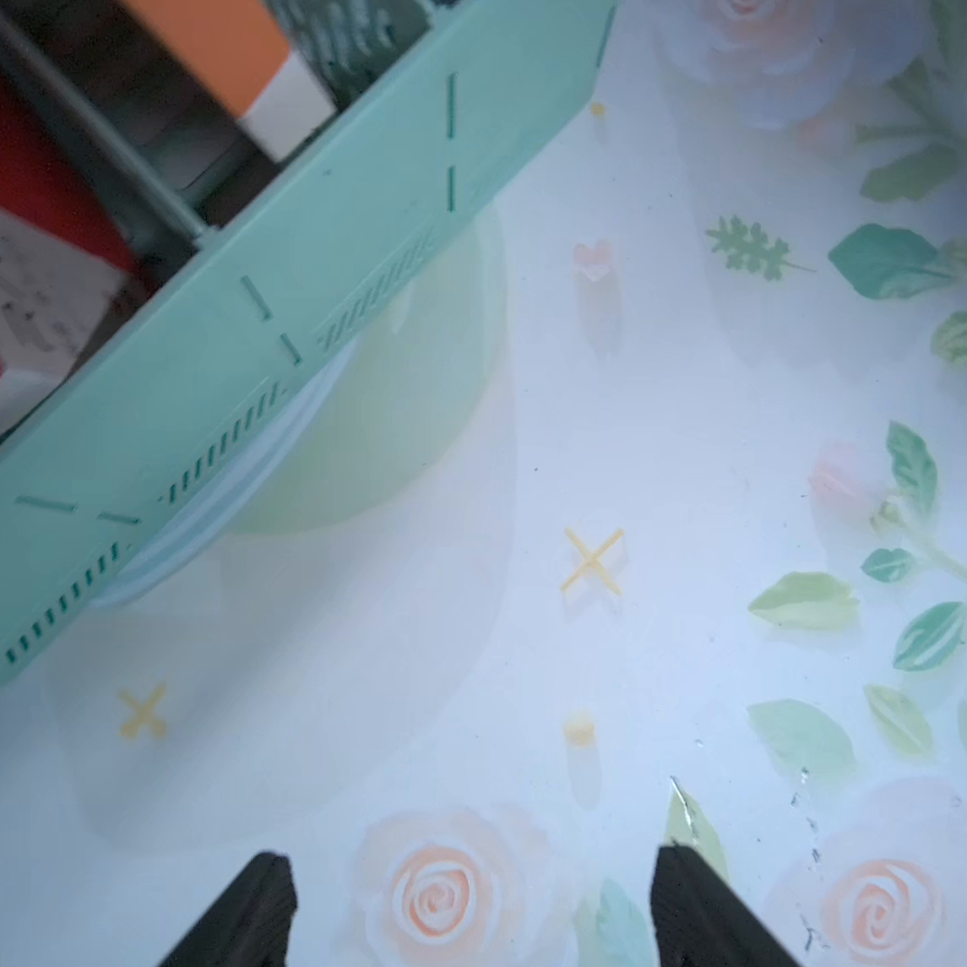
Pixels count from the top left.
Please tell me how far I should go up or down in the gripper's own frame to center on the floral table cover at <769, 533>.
Down by 0.021 m.

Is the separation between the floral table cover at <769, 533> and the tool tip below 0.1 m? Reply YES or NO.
NO.

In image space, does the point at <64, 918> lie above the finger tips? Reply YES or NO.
NO.

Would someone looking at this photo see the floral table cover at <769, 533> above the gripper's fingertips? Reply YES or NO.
YES.

